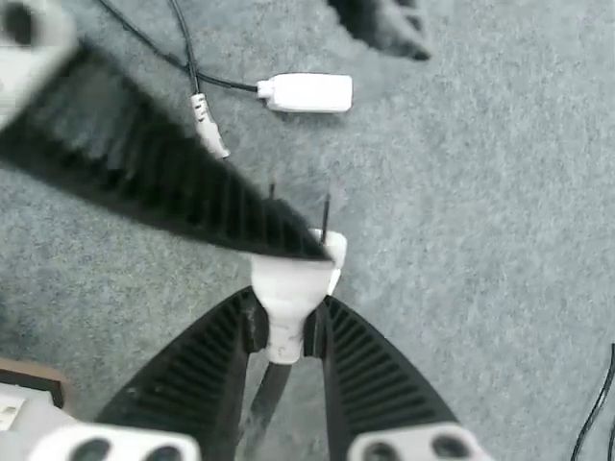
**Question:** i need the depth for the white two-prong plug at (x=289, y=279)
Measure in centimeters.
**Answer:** About 11.3cm

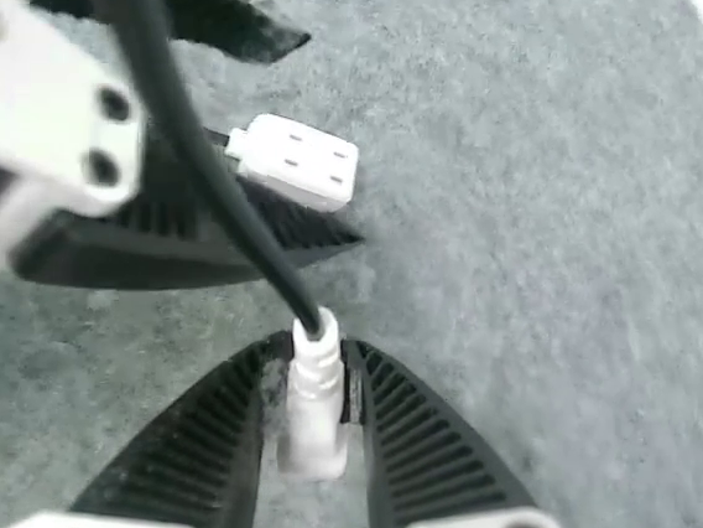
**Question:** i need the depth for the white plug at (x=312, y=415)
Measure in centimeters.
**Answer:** About 11.6cm

